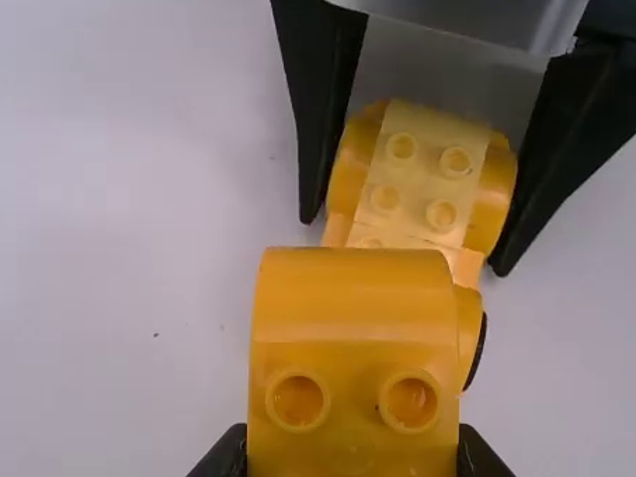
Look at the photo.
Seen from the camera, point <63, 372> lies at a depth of 19 cm.
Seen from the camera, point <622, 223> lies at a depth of 19 cm.
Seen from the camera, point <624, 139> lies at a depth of 14 cm.
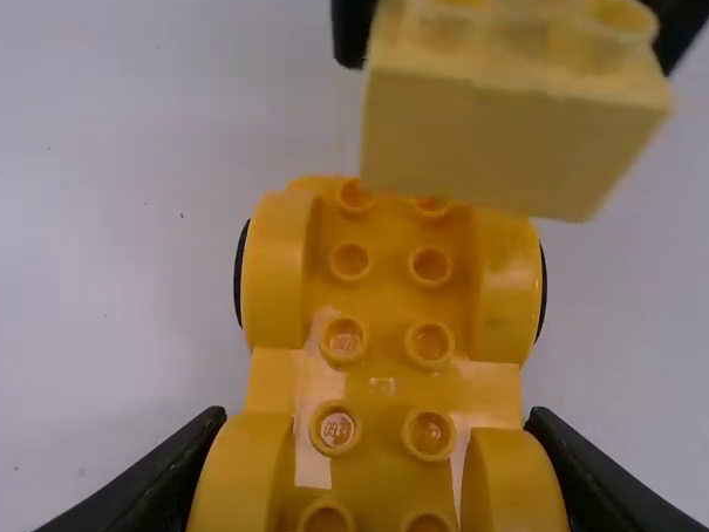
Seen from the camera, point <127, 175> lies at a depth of 13 cm.
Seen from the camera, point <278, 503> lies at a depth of 7 cm.
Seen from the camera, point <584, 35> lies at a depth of 5 cm.
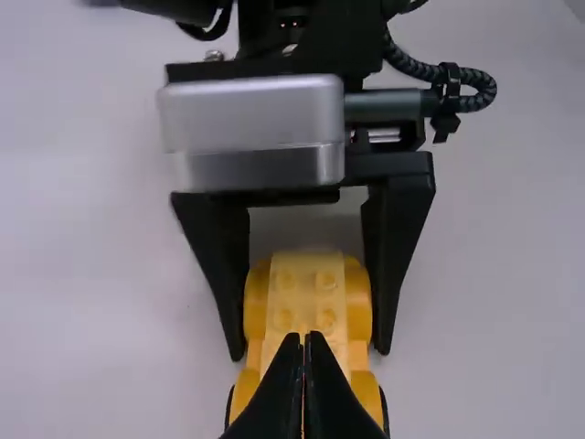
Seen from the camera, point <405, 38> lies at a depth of 33 cm.
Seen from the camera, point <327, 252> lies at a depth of 16 cm.
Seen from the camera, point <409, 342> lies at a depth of 17 cm.
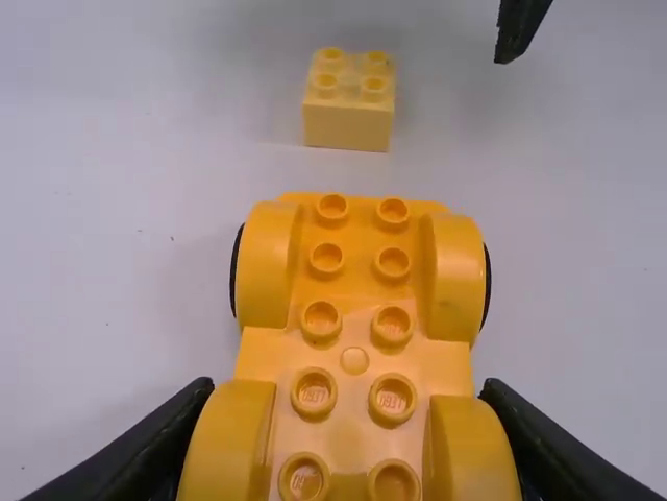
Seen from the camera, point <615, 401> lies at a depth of 11 cm.
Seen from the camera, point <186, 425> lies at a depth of 8 cm.
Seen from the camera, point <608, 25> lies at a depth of 22 cm.
